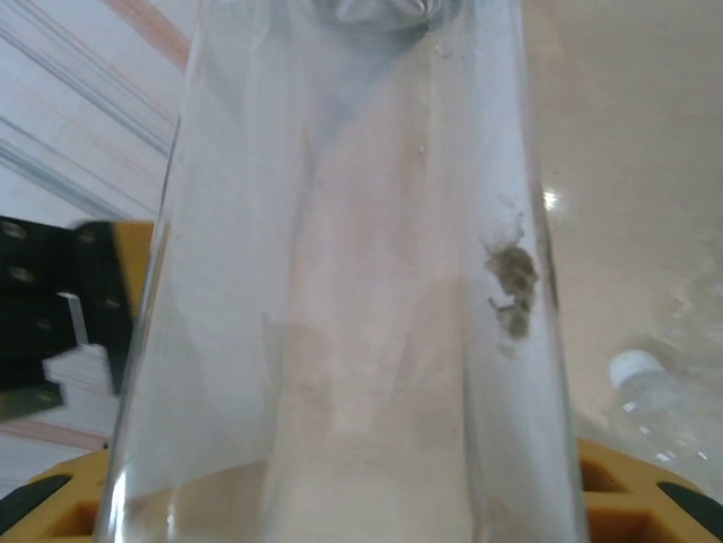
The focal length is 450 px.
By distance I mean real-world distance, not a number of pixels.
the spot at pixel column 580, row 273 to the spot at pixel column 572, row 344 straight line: 5.9 cm
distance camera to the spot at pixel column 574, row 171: 39.6 cm
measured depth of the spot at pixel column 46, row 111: 50.2 cm
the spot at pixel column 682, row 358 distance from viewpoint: 28.4 cm
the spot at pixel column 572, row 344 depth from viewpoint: 32.8 cm
